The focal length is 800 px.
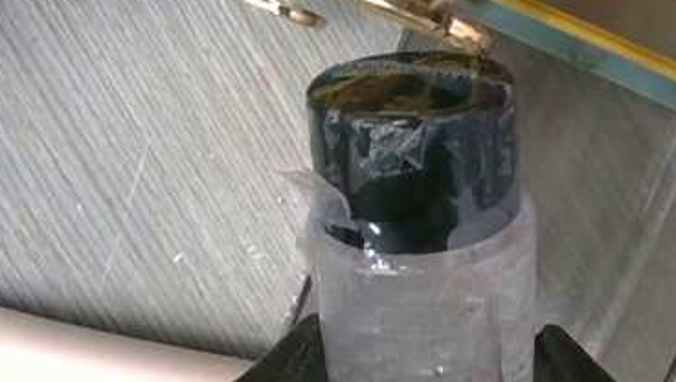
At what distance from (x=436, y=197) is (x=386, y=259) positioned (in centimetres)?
1.2

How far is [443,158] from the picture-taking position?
112 millimetres

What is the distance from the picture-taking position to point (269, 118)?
0.764 feet

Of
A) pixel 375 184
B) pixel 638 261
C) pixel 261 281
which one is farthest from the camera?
pixel 261 281

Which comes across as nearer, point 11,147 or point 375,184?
point 375,184

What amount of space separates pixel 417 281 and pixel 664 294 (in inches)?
5.12

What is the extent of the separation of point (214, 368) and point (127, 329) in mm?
143

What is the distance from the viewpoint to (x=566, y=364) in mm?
119

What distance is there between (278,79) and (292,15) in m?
0.02

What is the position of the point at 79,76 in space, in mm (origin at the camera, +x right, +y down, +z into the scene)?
(-73, -33, 242)

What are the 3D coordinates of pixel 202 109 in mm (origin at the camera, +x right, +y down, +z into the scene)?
(-38, -23, 236)

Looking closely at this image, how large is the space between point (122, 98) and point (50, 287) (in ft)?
0.20

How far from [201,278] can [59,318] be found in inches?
1.83

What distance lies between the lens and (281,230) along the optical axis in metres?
0.24

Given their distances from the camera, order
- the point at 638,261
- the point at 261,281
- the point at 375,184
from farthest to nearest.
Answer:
1. the point at 261,281
2. the point at 638,261
3. the point at 375,184

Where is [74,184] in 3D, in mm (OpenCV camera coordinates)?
(-76, -2, 247)

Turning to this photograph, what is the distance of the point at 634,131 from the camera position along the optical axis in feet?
0.70

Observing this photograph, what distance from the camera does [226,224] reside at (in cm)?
23.9

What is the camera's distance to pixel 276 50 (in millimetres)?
230

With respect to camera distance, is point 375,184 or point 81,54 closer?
point 375,184

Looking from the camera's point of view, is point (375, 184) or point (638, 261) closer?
point (375, 184)

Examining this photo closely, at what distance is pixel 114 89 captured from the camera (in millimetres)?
240

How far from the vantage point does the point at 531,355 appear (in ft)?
0.42
